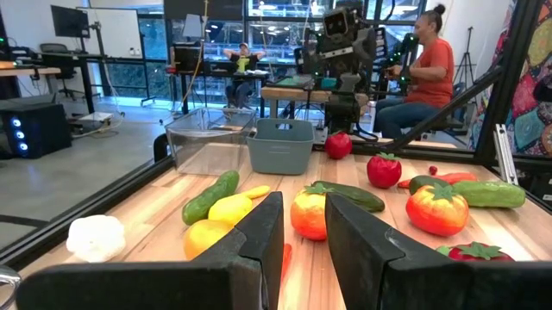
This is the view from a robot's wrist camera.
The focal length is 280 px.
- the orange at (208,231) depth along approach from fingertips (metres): 0.17
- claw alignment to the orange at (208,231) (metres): left 0.09, down 0.13
